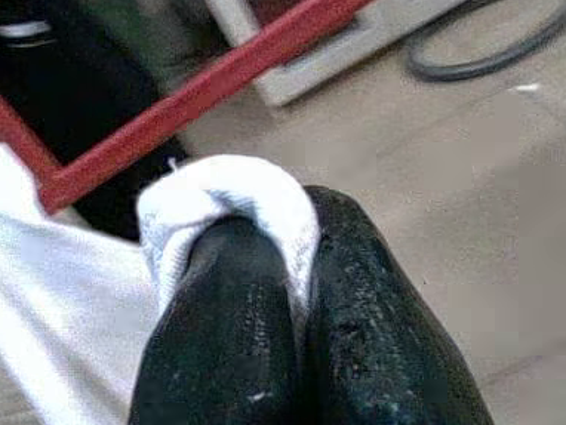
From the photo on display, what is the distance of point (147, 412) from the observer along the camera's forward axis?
0.202 ft

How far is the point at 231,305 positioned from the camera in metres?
0.07

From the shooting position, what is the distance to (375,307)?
2.58 inches

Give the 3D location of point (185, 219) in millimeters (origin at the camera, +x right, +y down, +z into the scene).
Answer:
(-14, 1, 85)

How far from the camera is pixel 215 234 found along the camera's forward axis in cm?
7.6

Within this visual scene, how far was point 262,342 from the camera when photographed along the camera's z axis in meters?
0.06

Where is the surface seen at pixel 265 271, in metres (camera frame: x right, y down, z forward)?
(-0.002, 0.007, 0.070)

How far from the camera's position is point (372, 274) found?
0.227 ft

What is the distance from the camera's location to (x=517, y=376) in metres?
0.89

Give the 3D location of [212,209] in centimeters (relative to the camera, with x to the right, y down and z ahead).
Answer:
(-1.0, 0.0, 8.2)

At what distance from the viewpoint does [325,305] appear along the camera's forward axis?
6.7 centimetres

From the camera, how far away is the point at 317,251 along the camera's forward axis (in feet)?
0.24
